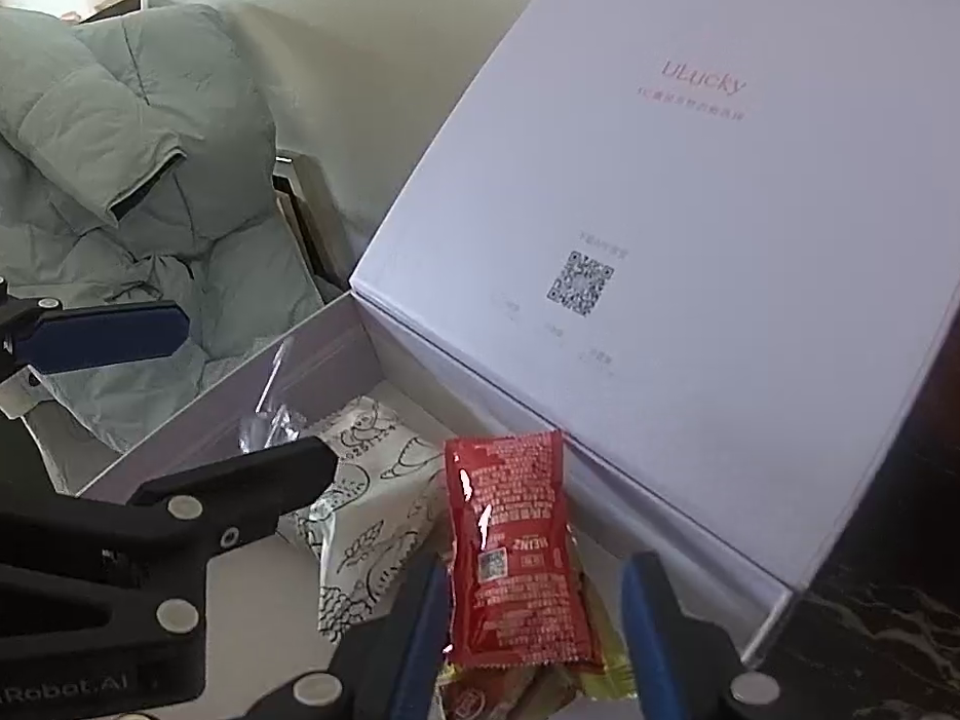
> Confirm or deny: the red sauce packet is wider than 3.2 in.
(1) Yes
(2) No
2
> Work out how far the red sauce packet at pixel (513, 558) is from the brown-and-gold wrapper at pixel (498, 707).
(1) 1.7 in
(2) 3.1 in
1
